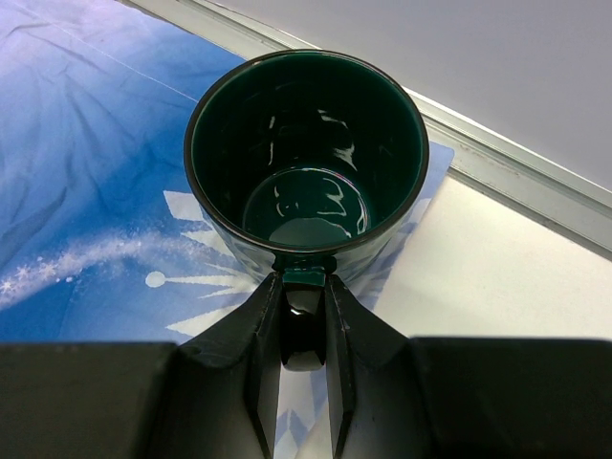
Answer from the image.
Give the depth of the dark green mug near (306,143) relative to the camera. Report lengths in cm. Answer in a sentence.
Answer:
Seen from the camera, the dark green mug near (306,143) lies at a depth of 18.5 centimetres.
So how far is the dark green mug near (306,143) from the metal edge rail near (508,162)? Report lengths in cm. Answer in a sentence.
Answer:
The distance from the dark green mug near (306,143) to the metal edge rail near (508,162) is 14.0 centimetres.
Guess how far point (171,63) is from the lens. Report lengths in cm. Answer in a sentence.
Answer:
The distance between the lens and point (171,63) is 25.7 centimetres.
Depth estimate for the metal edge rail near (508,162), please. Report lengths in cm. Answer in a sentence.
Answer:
In this image, the depth of the metal edge rail near (508,162) is roughly 23.9 centimetres.
